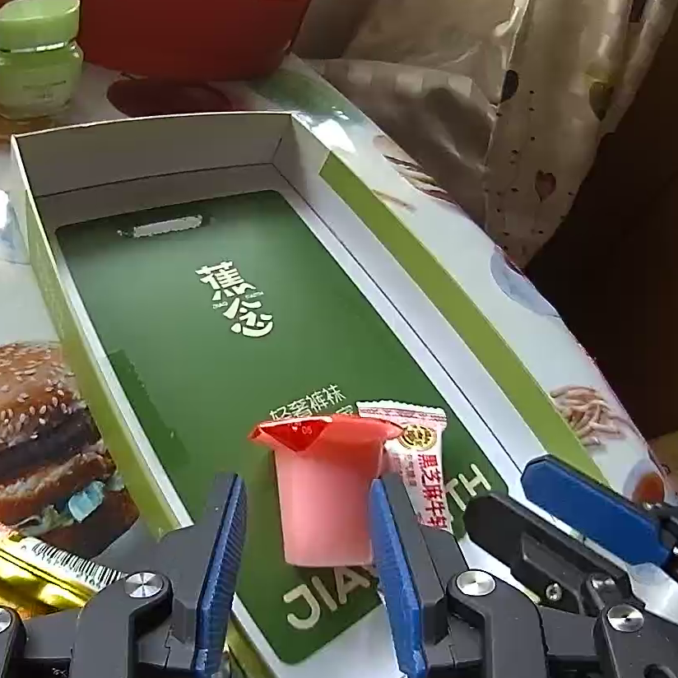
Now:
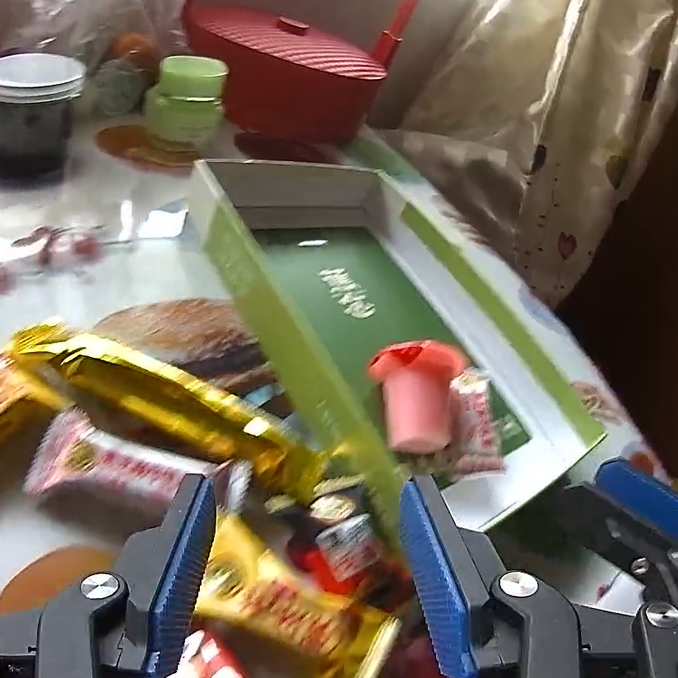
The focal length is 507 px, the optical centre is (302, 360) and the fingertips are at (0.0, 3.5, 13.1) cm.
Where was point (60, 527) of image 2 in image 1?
out of view
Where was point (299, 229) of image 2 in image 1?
[175, 206]
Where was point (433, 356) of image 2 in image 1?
[346, 431]
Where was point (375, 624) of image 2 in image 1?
out of view
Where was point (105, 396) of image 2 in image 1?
out of view
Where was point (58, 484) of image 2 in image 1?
out of view
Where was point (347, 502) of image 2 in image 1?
out of view
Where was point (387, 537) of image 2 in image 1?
out of view
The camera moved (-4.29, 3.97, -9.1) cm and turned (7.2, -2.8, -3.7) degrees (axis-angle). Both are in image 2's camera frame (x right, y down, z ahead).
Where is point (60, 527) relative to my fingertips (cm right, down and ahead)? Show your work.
In image 1: out of view, so can't triangulate
Depth ≈ 15.8 cm
Right of the camera ≈ -8.6 cm
Down from the camera ≈ 6.0 cm
Offset = (right, down, depth) - fingertips = (-8.6, 6.0, 15.8) - (0.0, 3.5, 13.1) = (-8.6, 2.5, 2.7) cm
Would the fingertips close on that exact spot? no
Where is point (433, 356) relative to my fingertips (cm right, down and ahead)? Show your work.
In image 1: (346, 431)
Lens distortion: small
Without the rotation = (346, 431) rotated by (-7.2, 2.8, 3.7) degrees = (366, 502)
Disparity in y = 502 - 356 = 146 px
Pixels from centre = 502 - 360 = 142 px
Depth = (focal length · move down - pixels from centre · move ahead) / disparity = (507 · 3.97 - 142 · (-9.1)) / 146 = (2012.79 - (-1292.2)) / 146 = 3304.99 / 146 = 22.6 cm
Right of the camera ≈ 6.0 cm
Down from the camera ≈ -0.2 cm
Offset = (right, down, depth) - fingertips = (6.0, -0.2, 22.6) - (0.0, 3.5, 13.1) = (6.0, -3.7, 9.5) cm
Would the fingertips close on that exact spot? no
